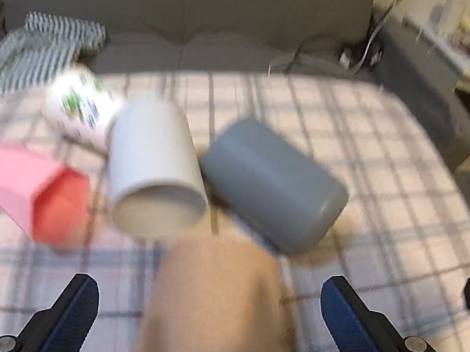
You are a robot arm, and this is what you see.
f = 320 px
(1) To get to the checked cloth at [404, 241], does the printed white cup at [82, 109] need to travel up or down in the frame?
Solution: down
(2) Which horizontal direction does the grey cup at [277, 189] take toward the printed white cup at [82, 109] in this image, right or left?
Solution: left
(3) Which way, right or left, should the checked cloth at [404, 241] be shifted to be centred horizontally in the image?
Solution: left
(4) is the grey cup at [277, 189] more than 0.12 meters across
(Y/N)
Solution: N
